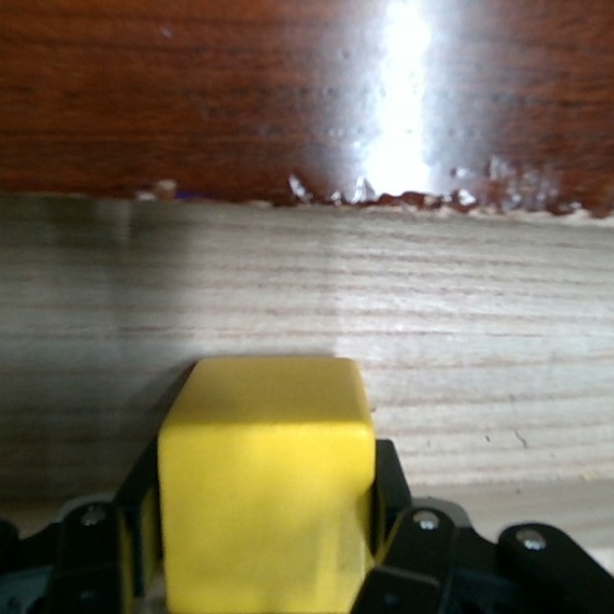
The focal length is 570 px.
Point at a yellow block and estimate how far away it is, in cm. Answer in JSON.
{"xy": [267, 452], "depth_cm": 12.8}
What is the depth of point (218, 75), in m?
0.09
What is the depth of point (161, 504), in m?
0.14
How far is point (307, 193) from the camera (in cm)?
9.5
